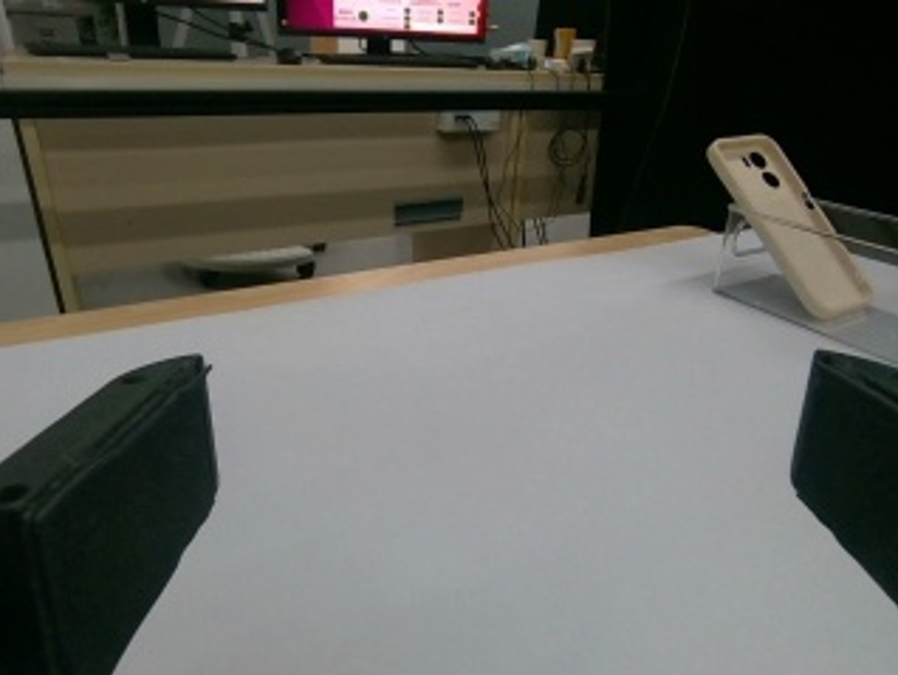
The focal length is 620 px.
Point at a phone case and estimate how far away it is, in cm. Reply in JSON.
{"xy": [746, 159], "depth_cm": 52.5}
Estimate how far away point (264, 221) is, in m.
1.483
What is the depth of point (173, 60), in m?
1.428
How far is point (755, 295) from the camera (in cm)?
49.9
